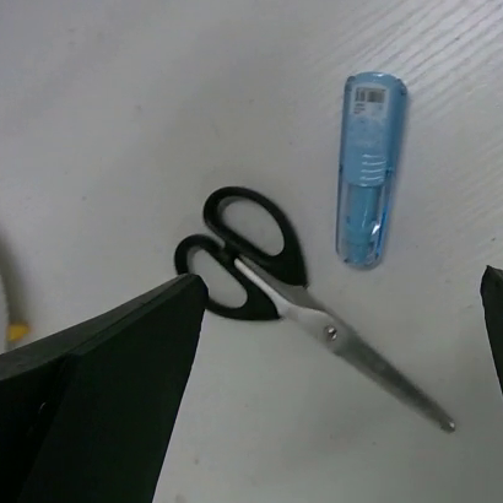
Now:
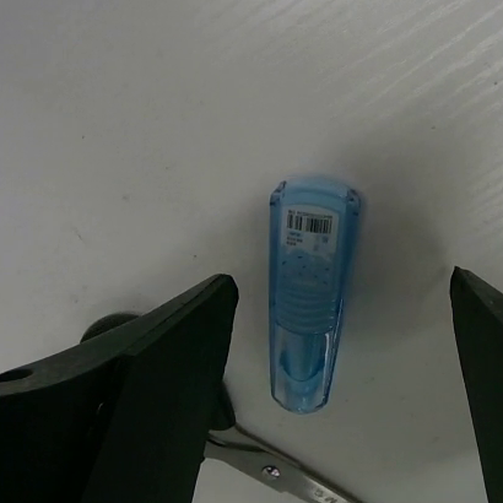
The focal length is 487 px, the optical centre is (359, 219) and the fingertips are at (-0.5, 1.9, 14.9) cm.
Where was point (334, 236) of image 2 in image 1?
[386, 104]
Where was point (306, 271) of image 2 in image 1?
[366, 133]
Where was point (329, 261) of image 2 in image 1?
[382, 125]
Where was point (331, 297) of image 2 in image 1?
[383, 155]
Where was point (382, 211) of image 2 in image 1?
[425, 111]
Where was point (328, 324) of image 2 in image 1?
[381, 179]
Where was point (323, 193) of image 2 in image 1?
[380, 77]
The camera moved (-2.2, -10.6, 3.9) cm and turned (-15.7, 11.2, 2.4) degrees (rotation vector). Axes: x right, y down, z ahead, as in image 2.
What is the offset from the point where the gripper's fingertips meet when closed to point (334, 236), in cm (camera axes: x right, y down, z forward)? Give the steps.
In image 1: (386, 104)
Lens distortion: small
With the camera's turn undone = (386, 104) rotated by (15.7, -11.2, -2.4) degrees = (279, -52)
Parallax in y = -52 - 236 = -288 px
Pixels from centre = -52 - 219 = -271 px
Depth = (focal length * move down - pixels from centre * move ahead) / parallax = (487 * (-10.6) - (-271) * 3.9) / (-288) = (-5162.2 - (-1056.9)) / (-288) = -4105.3 / (-288) = 14.3 cm
Right of the camera = (x - centre x) * depth / focal length = (334 - 359) * 14.3 / 487 = -0.7 cm
Down from the camera = (y - centre y) * depth / focal length = (236 - 219) * 14.3 / 487 = 0.5 cm
From the fingertips = (right, down, depth) - fingertips = (-0.7, 0.5, 14.3) - (-0.5, 1.9, 14.9) = (-0.2, -1.4, -0.6) cm
Between the fingers? maybe
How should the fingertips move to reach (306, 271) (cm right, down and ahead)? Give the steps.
In image 1: (366, 133)
Lens distortion: small
With the camera's turn undone = (366, 133) rotated by (15.7, -11.2, -2.4) degrees = (258, -17)
Parallax in y = -17 - 271 = -288 px
Pixels from centre = -17 - 219 = -236 px
Depth = (focal length * move down - pixels from centre * move ahead) / parallax = (487 * (-10.6) - (-236) * 3.9) / (-288) = (-5162.2 - (-920.4)) / (-288) = -4241.8 / (-288) = 14.7 cm
Right of the camera = (x - centre x) * depth / focal length = (306 - 359) * 14.7 / 487 = -1.6 cm
Down from the camera = (y - centre y) * depth / focal length = (271 - 219) * 14.7 / 487 = 1.6 cm
From the fingertips = (right, down, depth) - fingertips = (-1.6, 1.6, 14.7) - (-0.5, 1.9, 14.9) = (-1.1, -0.3, -0.2) cm
Between the fingers? yes
